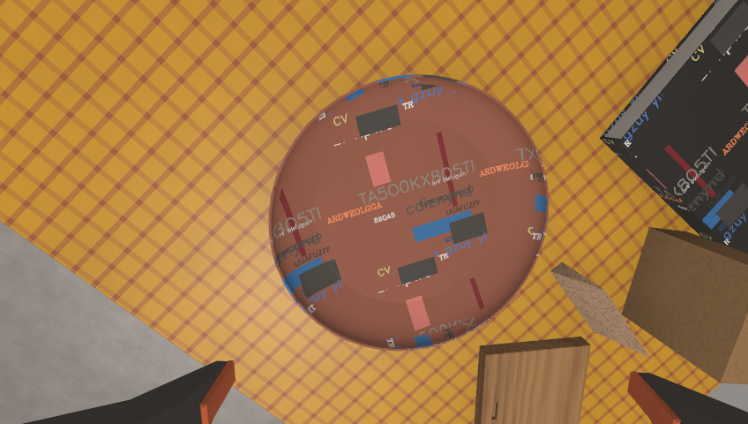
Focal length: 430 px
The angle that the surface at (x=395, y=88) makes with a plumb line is 50°.
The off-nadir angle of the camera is 17°.
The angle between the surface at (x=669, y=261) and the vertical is 0°.
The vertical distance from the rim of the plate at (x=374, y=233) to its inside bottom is 2 cm.
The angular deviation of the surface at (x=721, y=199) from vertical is 90°.
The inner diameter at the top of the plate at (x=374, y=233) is 19 cm.
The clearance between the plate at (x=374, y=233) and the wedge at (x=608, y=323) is 3 cm.
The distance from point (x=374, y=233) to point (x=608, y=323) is 20 cm.
